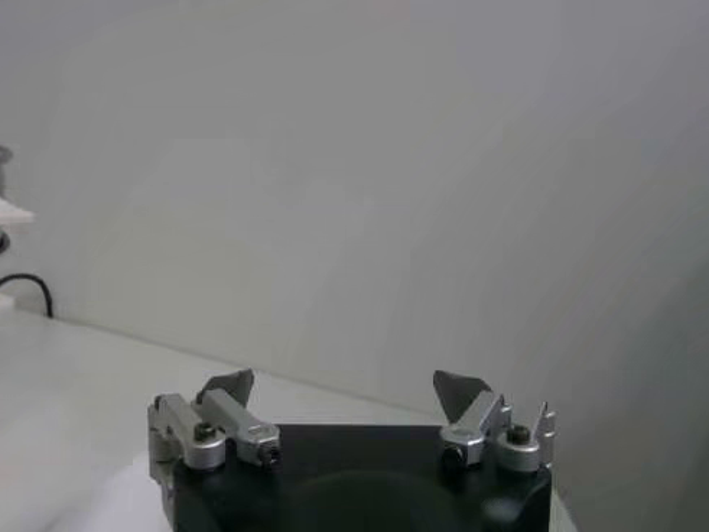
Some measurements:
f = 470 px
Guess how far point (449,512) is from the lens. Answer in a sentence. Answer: The camera is 12.6 centimeters from point (449,512).
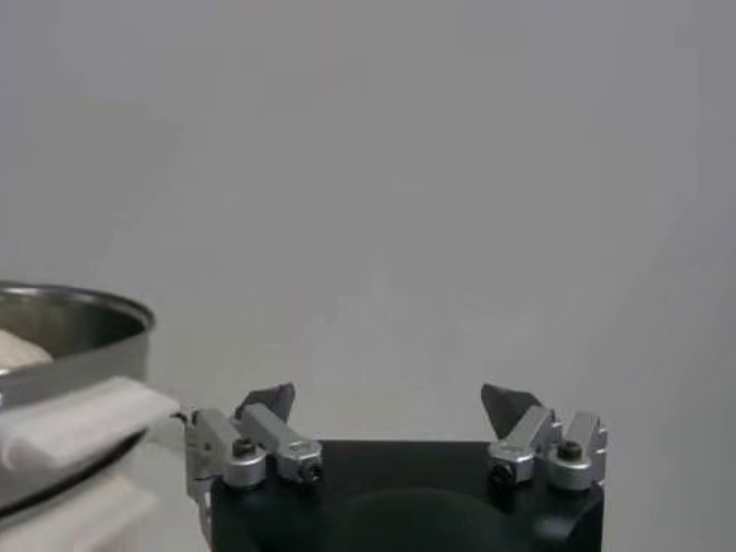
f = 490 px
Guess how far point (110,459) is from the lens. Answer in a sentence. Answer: The camera is 29.3 centimeters from point (110,459).
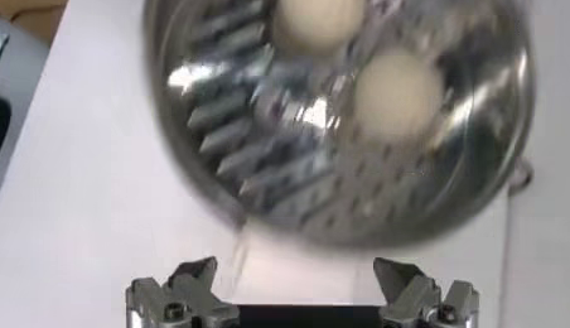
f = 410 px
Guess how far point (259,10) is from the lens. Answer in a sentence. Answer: The camera is 36.5 centimeters from point (259,10).
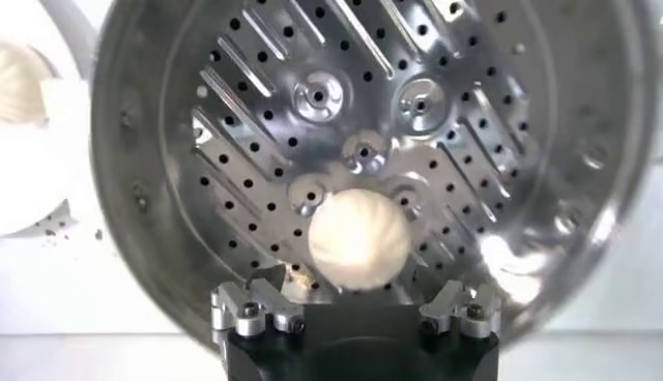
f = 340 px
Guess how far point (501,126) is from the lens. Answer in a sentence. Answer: The camera is 24.5 centimeters from point (501,126).
